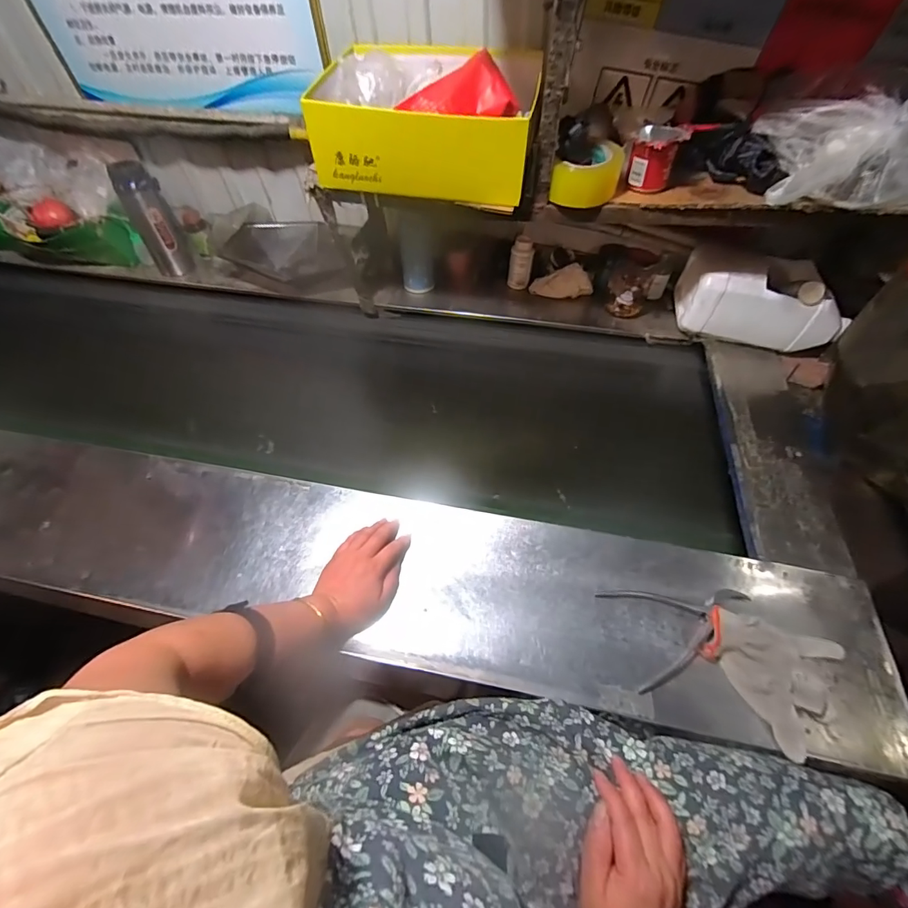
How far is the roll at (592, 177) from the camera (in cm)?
70.8
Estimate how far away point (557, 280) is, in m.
0.96
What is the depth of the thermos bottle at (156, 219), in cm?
100.7
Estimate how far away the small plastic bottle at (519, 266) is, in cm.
97.5
